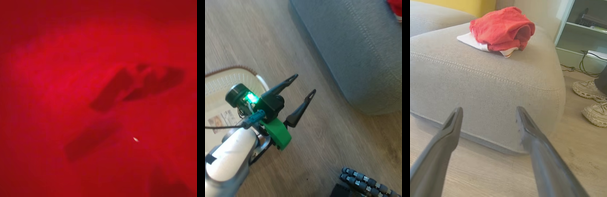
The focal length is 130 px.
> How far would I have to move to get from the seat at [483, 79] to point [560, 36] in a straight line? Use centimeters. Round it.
140 cm
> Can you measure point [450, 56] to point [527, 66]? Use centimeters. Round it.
22 cm
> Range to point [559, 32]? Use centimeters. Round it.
141 cm
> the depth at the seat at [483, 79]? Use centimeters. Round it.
34 cm
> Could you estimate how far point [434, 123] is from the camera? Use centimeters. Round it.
47 cm
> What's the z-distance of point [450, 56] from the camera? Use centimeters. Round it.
35 cm
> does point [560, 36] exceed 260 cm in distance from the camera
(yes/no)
No
